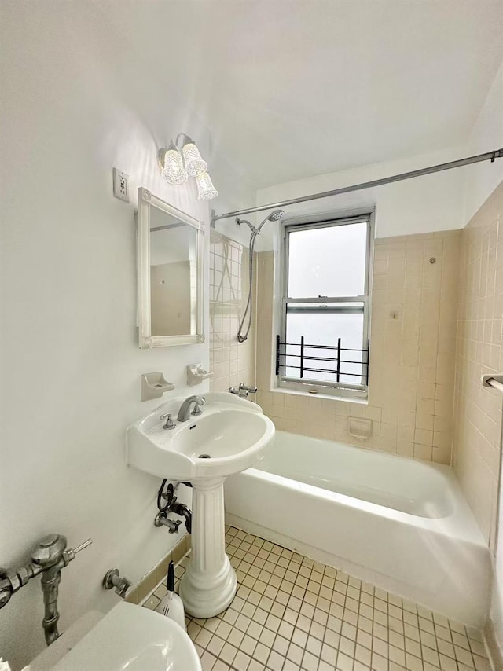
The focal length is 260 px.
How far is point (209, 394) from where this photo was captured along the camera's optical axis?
58.9 inches

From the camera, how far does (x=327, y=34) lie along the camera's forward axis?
983mm

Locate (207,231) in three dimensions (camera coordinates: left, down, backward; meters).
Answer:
(0.26, -0.61, -1.52)

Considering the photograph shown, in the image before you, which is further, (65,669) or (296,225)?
(296,225)

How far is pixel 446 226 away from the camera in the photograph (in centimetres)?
165

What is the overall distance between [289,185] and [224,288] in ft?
3.42

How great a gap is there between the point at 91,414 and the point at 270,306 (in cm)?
160

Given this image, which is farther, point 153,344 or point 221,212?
point 221,212

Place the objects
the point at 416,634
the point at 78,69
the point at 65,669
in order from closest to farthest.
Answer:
1. the point at 65,669
2. the point at 78,69
3. the point at 416,634

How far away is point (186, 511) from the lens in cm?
120

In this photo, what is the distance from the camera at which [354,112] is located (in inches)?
53.6

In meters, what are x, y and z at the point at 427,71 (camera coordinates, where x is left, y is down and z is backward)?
(-0.76, -1.14, -1.12)

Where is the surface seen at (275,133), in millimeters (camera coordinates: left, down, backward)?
(-141, -1185, -1525)

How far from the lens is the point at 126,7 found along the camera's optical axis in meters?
0.90

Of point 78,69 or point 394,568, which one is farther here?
point 394,568

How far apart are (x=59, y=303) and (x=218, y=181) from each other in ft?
4.28

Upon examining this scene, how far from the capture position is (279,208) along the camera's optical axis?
206 cm

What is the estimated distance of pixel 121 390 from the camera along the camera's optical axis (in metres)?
1.03

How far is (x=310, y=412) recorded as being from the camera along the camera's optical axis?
209cm

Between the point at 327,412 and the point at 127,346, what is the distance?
5.14ft

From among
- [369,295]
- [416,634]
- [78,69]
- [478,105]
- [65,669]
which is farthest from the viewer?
[369,295]

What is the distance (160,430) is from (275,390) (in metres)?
1.24

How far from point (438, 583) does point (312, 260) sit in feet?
6.76
